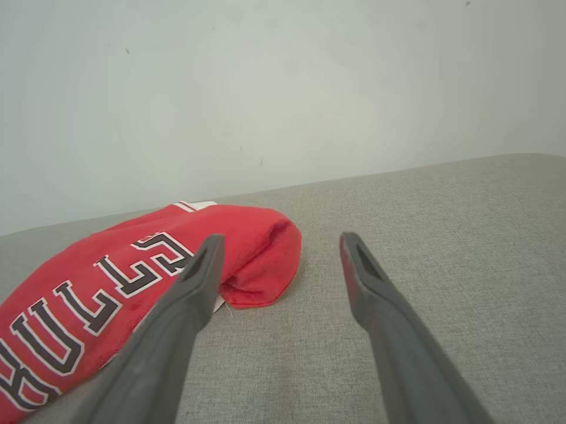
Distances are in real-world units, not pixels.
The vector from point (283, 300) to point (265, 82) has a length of 43.1 cm.
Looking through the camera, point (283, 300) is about 22.5 cm away.
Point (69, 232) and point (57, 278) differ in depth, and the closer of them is point (57, 278).
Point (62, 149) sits 62.9 cm from the camera.
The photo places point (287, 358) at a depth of 18.2 cm.
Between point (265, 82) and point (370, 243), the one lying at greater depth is point (265, 82).
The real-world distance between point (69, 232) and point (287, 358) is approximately 44.2 cm.
